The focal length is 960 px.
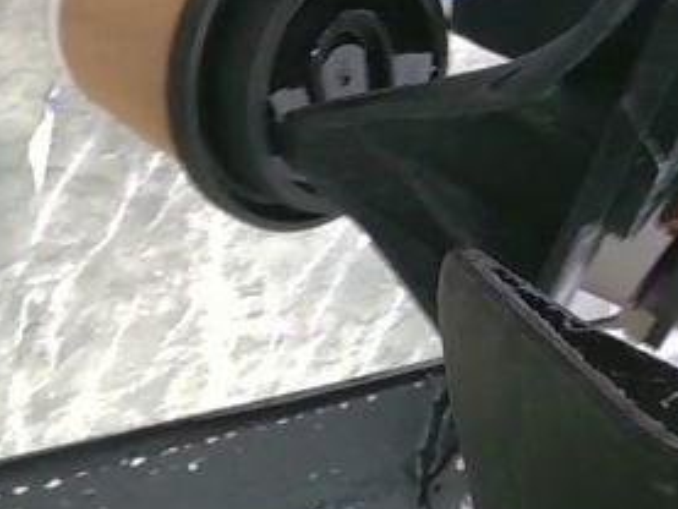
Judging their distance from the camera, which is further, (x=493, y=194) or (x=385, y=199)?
(x=385, y=199)

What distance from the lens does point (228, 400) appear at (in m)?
0.415

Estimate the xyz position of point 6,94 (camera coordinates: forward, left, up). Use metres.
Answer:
(0.287, 0.104, 0.050)

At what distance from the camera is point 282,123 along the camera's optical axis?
223 millimetres

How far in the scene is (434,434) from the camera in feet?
1.776

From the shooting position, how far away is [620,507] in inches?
3.29

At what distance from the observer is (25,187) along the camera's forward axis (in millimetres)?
304

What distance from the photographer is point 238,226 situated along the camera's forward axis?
382mm

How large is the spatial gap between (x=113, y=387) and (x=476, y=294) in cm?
26.0

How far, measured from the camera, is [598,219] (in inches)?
6.30

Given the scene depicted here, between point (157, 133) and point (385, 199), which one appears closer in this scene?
point (385, 199)

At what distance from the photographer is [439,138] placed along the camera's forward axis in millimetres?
191

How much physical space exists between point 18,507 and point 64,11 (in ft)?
0.608

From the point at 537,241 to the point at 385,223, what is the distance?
0.128ft

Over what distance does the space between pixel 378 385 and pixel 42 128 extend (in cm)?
24.9

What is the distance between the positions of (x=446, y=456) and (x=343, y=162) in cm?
35.9

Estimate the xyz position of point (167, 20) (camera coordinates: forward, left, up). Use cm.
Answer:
(22.7, 4.2, 5.7)

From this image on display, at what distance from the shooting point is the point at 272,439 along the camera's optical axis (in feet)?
1.461

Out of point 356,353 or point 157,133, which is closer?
point 157,133

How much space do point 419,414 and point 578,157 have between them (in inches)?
14.64

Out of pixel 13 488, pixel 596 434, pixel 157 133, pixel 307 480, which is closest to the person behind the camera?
pixel 596 434

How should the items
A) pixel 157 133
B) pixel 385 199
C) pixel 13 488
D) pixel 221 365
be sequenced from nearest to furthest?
pixel 385 199
pixel 157 133
pixel 13 488
pixel 221 365

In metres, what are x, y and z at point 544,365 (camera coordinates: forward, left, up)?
(0.102, -0.021, -0.011)
